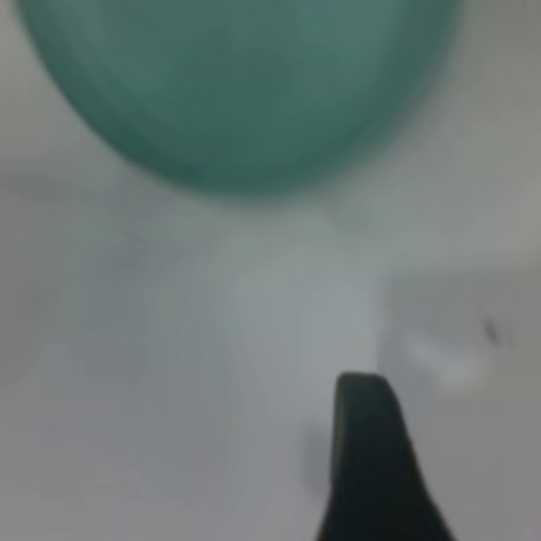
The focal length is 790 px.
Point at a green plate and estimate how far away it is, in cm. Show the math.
Position in the image: (235, 42)
Opposite edges: (37, 53), (442, 53)
Size in the image = 442 - 37 = 405 px
True size ~ 17.0 cm
Depth = focal length * true size / size in the image = 790 * 17.0 / 405 = 33.2 cm
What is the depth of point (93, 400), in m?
0.331
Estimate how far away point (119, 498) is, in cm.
32.3
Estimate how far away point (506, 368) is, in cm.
30.0
